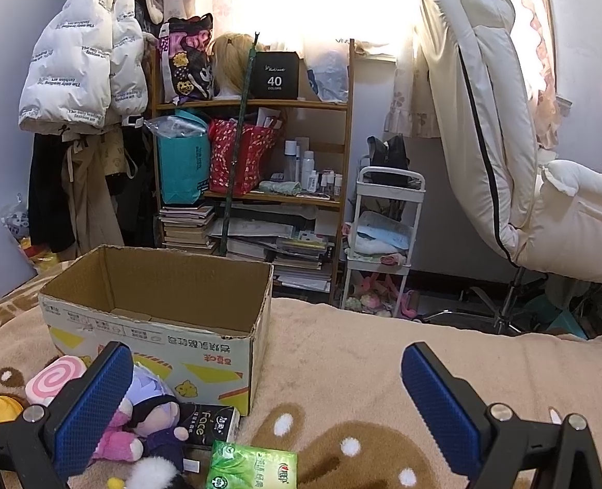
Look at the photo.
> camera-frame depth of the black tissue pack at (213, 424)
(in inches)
about 10.1 inches
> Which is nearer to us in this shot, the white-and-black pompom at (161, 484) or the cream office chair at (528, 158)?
the white-and-black pompom
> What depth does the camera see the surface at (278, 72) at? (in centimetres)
about 92.0 centimetres
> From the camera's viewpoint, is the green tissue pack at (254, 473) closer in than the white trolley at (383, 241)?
yes
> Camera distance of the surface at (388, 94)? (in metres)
about 1.097 metres
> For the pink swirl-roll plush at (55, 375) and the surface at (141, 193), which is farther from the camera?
the surface at (141, 193)
